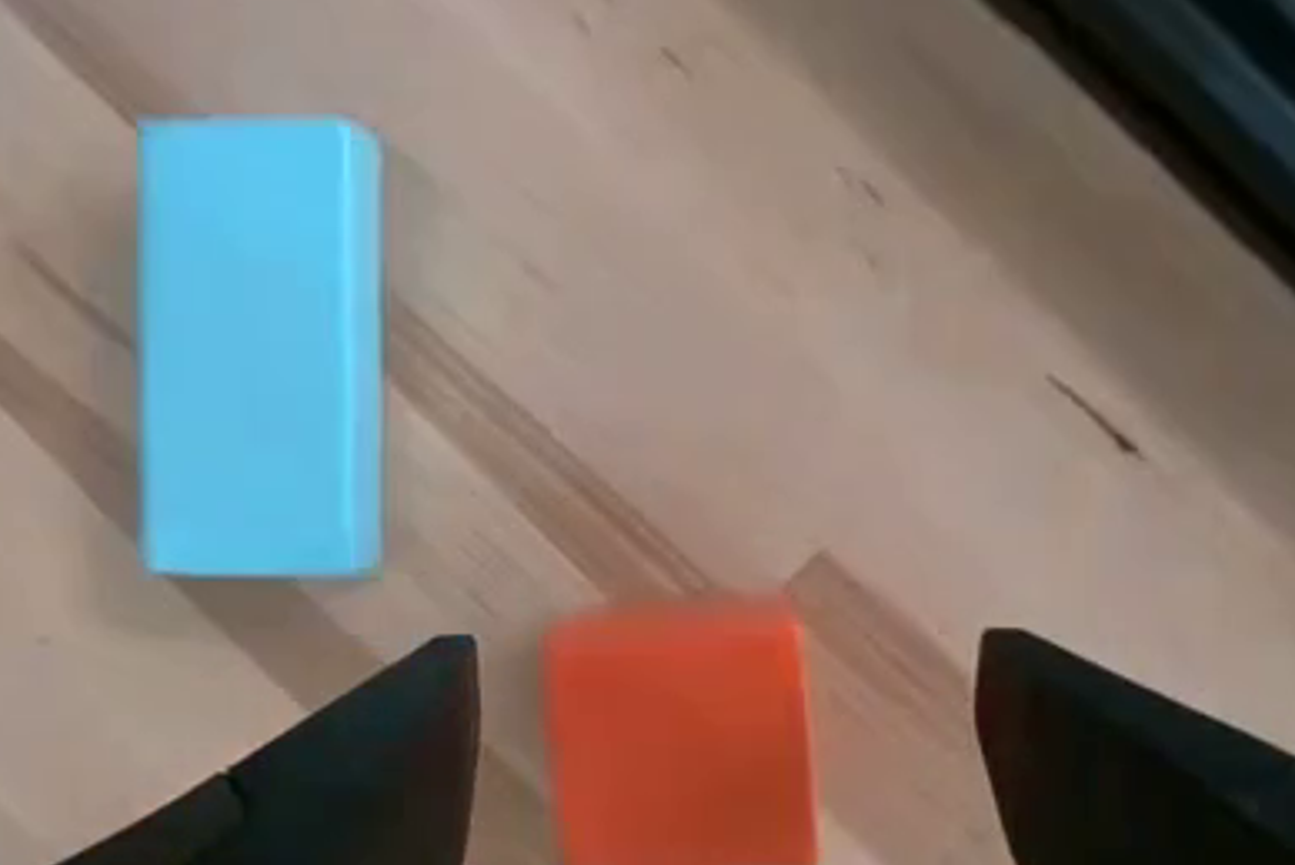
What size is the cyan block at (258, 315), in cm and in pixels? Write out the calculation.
True size ≈ 6.0 cm
Opposite edges: (258, 118), (258, 576)
Size in pixels = 576 - 118 = 458 px
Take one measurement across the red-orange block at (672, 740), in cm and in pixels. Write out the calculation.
True size ≈ 3.0 cm
Opposite edges: (553, 749), (809, 731)
Size in pixels = √((809 - 553)² + (749 - 731)²) = 257 px
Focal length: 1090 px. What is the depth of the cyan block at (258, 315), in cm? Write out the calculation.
Depth = focal length · true size / size in pixels = 1090 · 6.0 / 458 = 14.3 cm
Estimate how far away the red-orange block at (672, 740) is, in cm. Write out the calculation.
Depth = focal length · true size / size in pixels = 1090 · 3.0 / 257 = 12.7 cm
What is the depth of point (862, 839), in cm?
15.5
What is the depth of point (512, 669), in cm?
15.7
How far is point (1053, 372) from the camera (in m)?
0.15
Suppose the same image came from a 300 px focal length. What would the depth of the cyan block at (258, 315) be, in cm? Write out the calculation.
Depth = focal length · true size / size in pixels = 300 · 6.0 / 458 = 3.9 cm
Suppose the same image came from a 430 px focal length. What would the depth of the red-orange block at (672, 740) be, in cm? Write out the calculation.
Depth = focal length · true size / size in pixels = 430 · 3.0 / 257 = 5.0 cm
